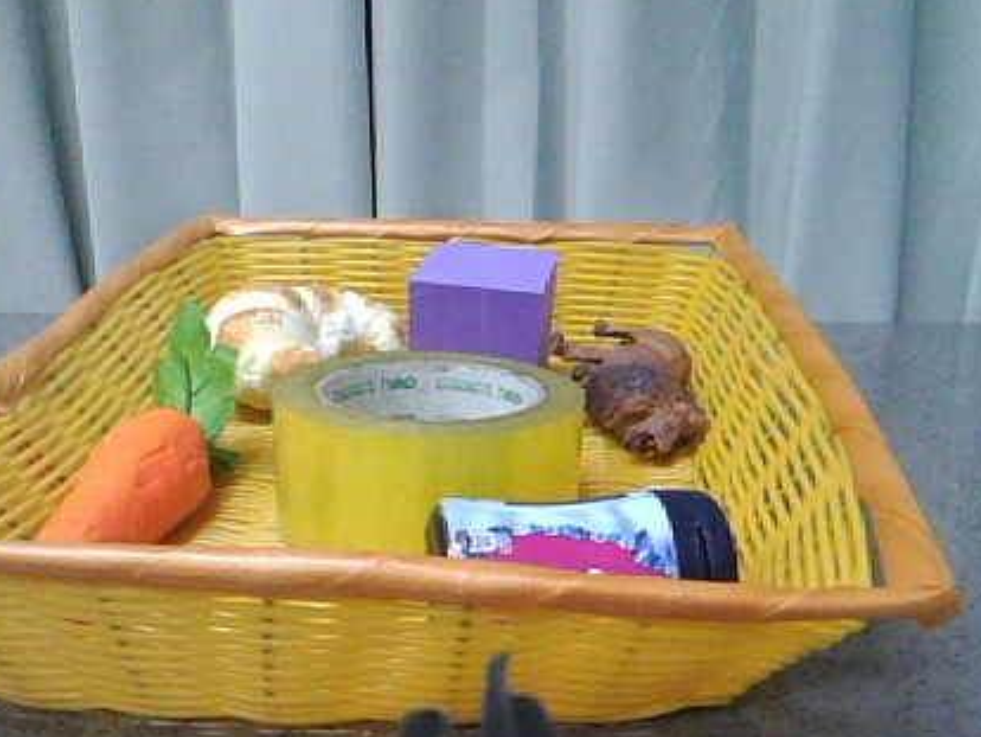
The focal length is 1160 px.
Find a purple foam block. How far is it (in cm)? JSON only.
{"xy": [486, 297], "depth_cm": 50.4}
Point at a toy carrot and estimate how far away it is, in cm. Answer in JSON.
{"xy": [133, 477], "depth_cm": 38.7}
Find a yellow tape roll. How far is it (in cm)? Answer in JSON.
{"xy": [425, 444], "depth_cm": 36.1}
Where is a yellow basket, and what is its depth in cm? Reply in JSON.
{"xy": [297, 619], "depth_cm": 26.4}
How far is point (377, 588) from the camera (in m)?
0.255
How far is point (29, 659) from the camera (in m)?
0.288
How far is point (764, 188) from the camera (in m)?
0.722
